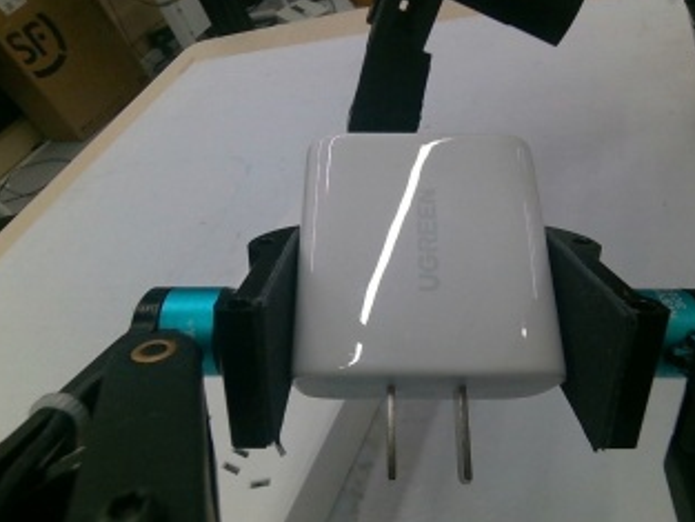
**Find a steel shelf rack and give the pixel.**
The camera can't see the steel shelf rack from here.

**is there a white charger here
(yes/no)**
yes

